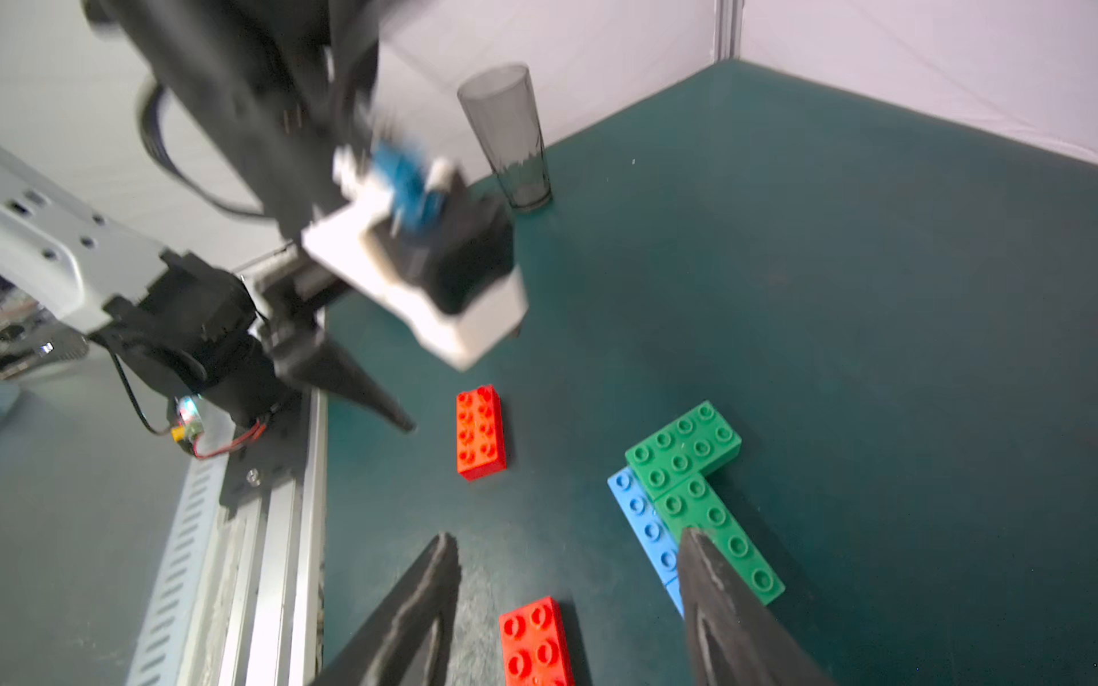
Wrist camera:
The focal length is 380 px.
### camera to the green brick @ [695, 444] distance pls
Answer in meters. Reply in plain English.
In camera coordinates, the green brick @ [695, 444] has a depth of 0.24 metres.

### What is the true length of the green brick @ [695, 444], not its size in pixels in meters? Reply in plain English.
The longest side of the green brick @ [695, 444] is approximately 0.07 metres.

